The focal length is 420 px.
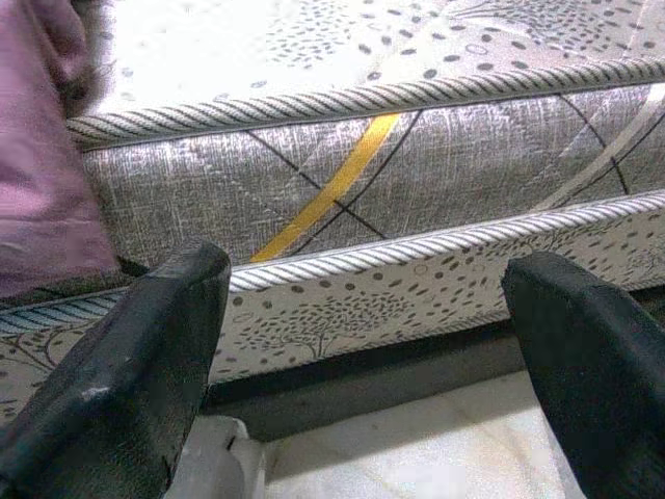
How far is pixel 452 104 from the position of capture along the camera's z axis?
0.598 ft

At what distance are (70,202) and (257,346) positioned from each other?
5.37 inches

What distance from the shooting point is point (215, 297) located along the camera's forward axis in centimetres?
8.8

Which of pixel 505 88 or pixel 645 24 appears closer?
pixel 505 88

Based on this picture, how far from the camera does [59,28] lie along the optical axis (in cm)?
15.0

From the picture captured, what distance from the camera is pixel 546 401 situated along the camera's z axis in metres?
0.08

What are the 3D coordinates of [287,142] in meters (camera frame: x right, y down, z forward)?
(-0.018, -0.040, 0.166)

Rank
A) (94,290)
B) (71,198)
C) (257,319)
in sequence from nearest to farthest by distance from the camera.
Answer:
(71,198) < (94,290) < (257,319)

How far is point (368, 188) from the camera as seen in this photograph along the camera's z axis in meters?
0.18

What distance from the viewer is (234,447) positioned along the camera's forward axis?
226mm

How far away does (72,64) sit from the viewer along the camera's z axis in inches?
6.23

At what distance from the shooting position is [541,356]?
8.5 centimetres

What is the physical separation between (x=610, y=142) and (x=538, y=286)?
6.61 inches

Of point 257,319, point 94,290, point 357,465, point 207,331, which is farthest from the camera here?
point 357,465

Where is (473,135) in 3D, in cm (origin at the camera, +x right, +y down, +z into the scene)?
(6.2, -4.9, 18.7)

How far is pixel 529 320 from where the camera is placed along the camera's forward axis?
90 mm

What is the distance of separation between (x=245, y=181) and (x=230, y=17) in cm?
8.9

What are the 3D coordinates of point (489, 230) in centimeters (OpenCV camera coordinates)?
(8.1, -0.8, 21.9)

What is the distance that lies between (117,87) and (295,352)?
0.18 metres

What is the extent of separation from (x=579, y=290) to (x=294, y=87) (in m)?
0.13

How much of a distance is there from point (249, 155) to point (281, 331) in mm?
114

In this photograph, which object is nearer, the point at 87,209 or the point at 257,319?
the point at 87,209

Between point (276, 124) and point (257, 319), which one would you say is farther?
point (257, 319)
